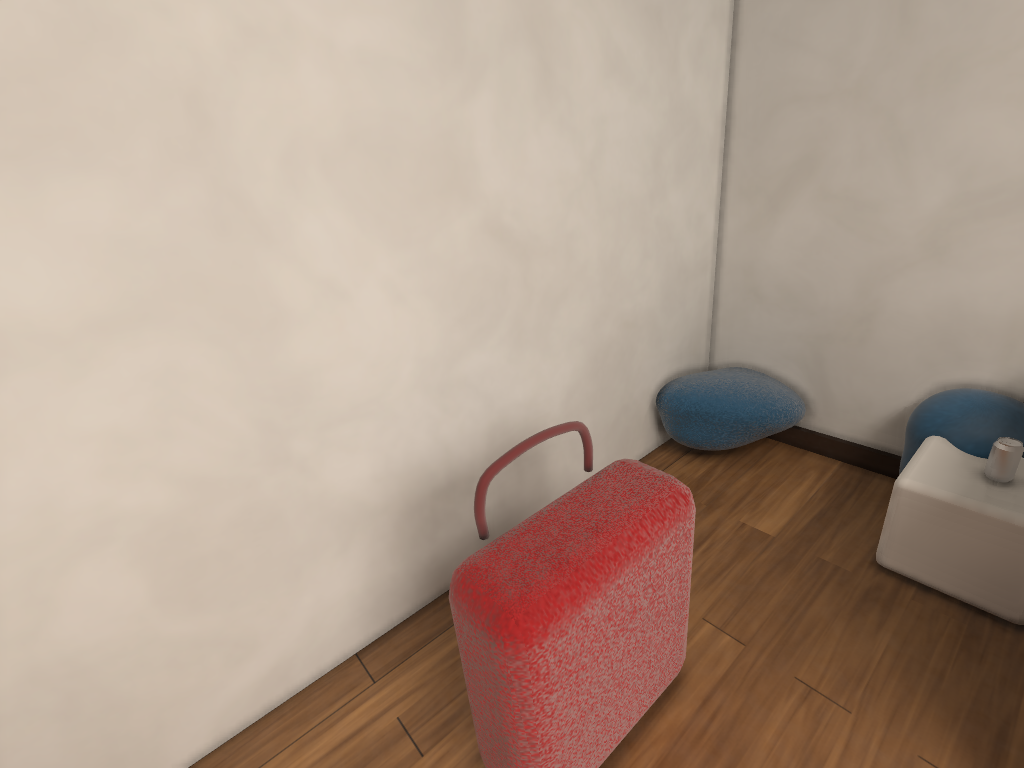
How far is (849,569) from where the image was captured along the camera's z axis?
158.8 cm

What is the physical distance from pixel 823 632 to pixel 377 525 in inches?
51.31

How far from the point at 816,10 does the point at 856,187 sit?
2.028 ft

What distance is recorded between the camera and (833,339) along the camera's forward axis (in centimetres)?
200.7

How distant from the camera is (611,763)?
3.754ft

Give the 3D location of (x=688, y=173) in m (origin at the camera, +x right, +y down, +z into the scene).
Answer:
(0.705, -0.841, 1.966)

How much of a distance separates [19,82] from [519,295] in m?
1.127

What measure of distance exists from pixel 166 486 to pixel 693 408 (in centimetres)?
180.9

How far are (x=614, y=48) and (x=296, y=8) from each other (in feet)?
3.252

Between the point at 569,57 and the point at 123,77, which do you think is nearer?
the point at 123,77

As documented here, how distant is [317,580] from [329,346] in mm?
643

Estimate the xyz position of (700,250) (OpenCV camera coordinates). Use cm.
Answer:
(82.9, -58.7, 216.6)

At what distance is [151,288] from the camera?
0.939 meters

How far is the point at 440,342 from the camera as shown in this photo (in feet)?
4.586

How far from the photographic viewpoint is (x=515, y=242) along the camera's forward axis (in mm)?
1484

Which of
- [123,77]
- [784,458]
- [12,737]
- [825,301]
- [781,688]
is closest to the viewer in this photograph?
[123,77]

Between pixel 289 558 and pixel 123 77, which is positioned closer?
pixel 123 77

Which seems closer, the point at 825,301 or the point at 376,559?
the point at 376,559

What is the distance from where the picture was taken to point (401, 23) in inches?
43.86

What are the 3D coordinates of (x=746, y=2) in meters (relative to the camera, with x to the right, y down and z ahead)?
(0.882, -1.435, 1.853)

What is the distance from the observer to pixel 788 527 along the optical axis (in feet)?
5.857

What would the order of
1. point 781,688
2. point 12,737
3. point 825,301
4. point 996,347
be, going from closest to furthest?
point 12,737
point 781,688
point 996,347
point 825,301

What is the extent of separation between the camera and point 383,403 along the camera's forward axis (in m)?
1.327
